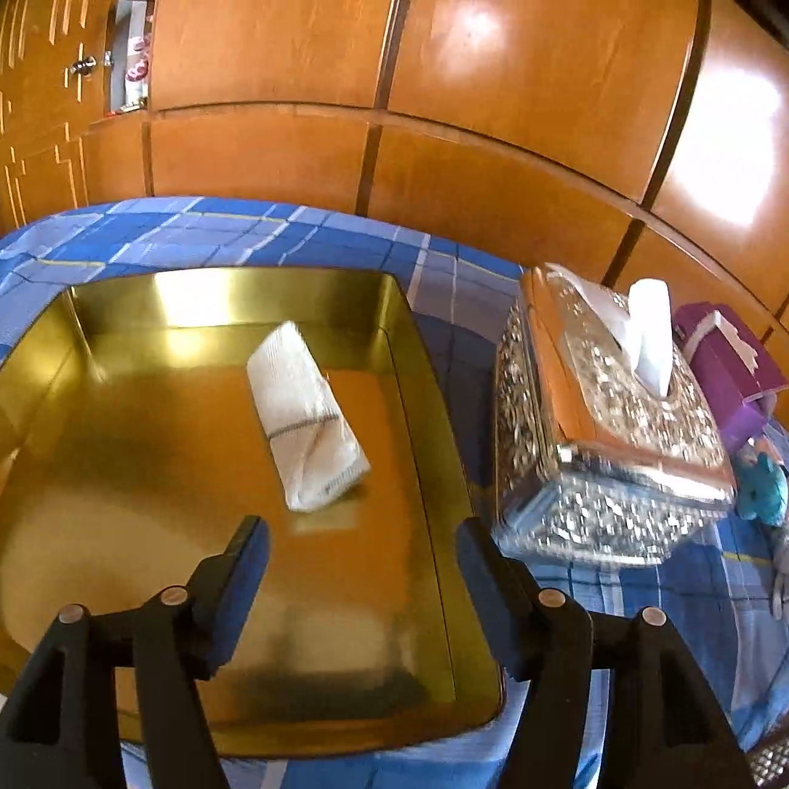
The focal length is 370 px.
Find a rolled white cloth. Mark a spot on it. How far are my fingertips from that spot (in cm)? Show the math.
Where the fingertips would meet: pixel (360, 522), depth ≈ 13.1 cm
Rolled white cloth: pixel (307, 419), depth ≈ 19.6 cm
Ahead = object depth - fingertip depth = 19.6 - 13.1 = 6.5 cm
Right of the fingertips ≈ -2.8 cm
Down from the fingertips ≈ -3.7 cm
Distance = √(ahead² + right² + down²) = √(6.5² + (-2.8)² + (-3.7)²) = 8.0 cm
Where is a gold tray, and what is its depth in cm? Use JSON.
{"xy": [428, 389], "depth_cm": 19.2}
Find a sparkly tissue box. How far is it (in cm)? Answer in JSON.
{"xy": [607, 425], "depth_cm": 12.1}
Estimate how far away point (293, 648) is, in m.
0.144
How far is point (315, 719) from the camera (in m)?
0.124
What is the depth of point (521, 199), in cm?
39.6
